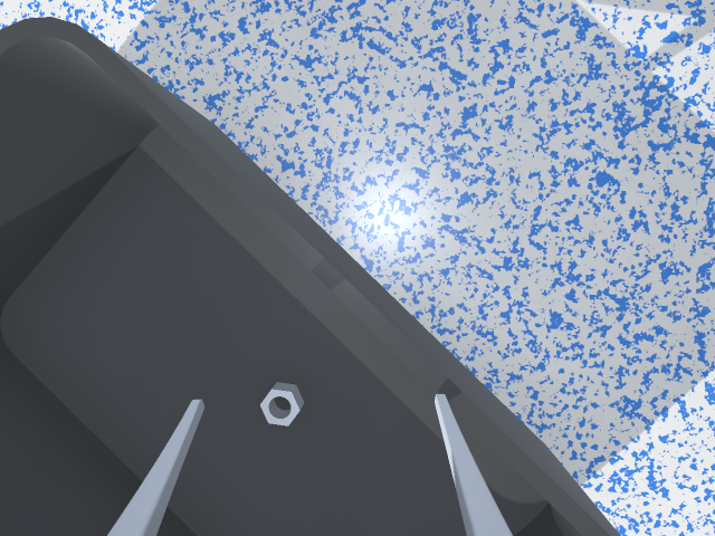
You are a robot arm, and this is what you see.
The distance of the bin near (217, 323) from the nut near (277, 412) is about six centimetres.
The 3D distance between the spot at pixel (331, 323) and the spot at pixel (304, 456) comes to eight centimetres.
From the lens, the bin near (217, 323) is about twenty centimetres away.
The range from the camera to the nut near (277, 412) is nineteen centimetres.
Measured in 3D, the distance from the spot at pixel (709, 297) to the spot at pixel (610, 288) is five centimetres.
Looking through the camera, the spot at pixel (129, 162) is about twenty centimetres away.
